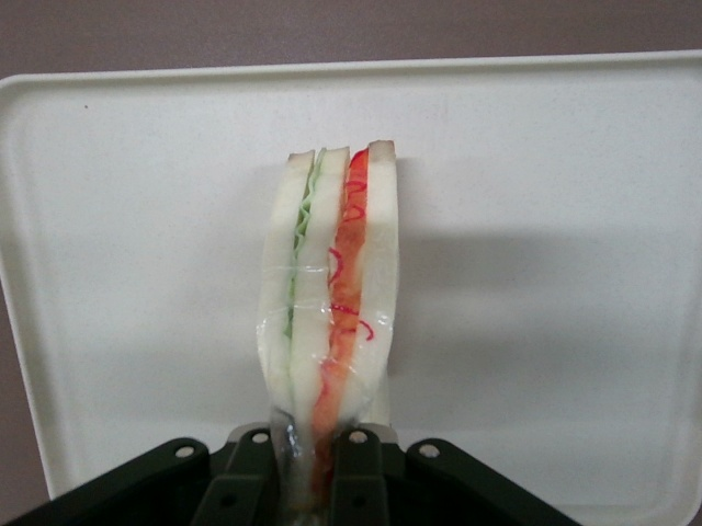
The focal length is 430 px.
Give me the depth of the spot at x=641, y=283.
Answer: 22.1 centimeters
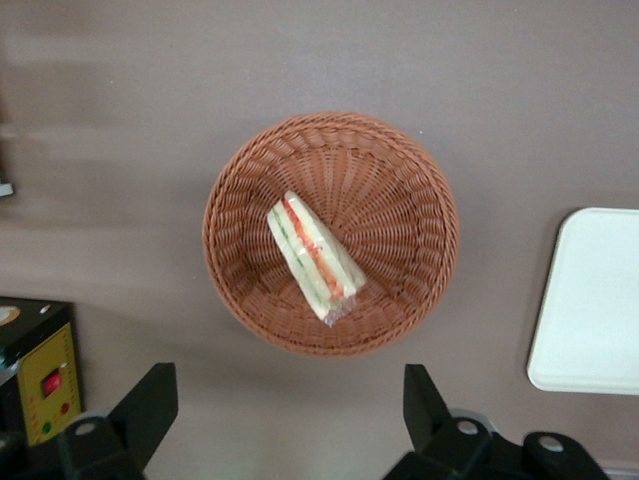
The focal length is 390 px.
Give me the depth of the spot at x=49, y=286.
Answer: 52.5 centimeters
